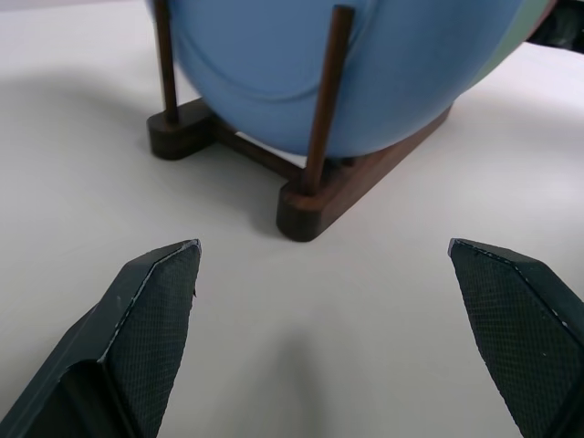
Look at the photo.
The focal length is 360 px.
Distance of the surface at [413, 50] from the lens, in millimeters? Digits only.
125
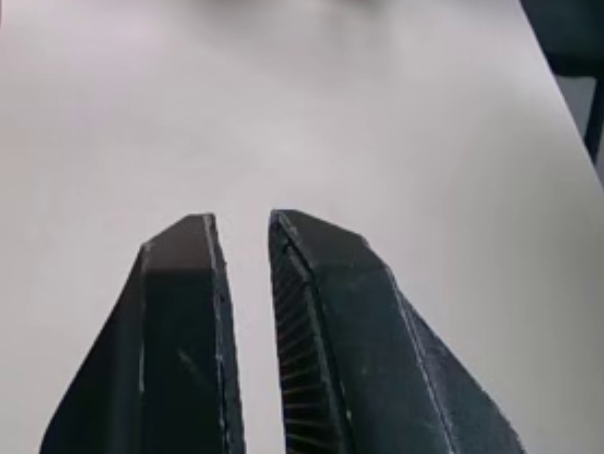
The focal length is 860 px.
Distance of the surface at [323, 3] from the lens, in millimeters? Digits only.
313
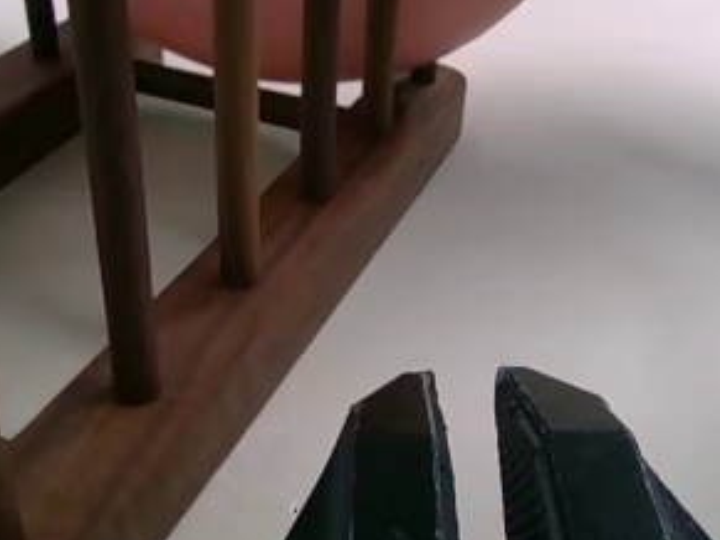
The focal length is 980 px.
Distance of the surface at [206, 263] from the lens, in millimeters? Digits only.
209
